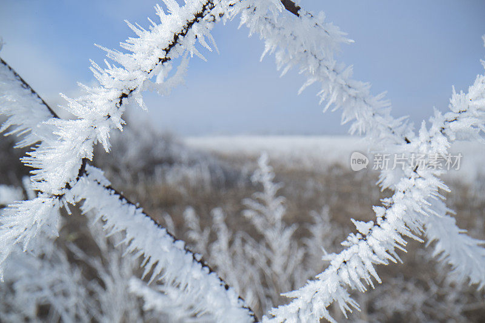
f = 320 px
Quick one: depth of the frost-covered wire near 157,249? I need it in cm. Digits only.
7.8
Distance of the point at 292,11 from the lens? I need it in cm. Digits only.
7.1
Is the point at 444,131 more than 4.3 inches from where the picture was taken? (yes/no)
no
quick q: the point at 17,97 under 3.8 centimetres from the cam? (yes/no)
no
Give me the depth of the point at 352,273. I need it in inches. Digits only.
2.7
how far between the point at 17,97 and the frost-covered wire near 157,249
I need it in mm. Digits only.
48
